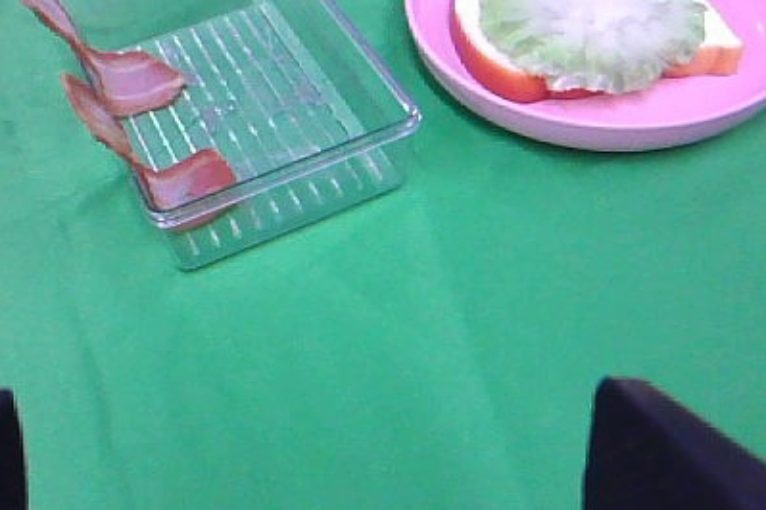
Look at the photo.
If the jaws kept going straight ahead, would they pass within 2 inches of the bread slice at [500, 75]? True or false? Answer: False
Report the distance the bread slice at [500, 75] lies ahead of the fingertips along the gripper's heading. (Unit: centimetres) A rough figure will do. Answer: Close to 38 centimetres.
